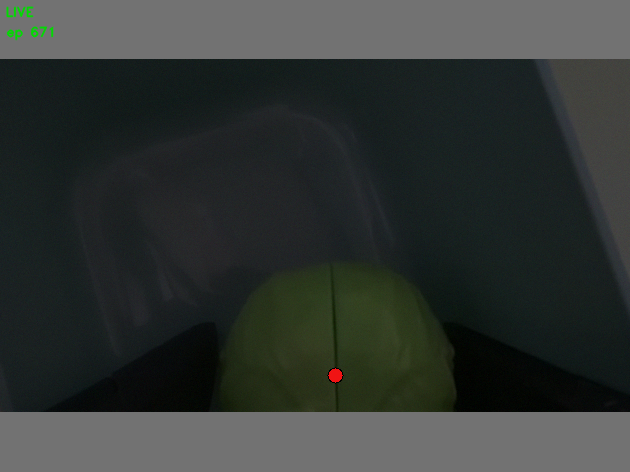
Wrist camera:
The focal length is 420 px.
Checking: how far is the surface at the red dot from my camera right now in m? 0.079
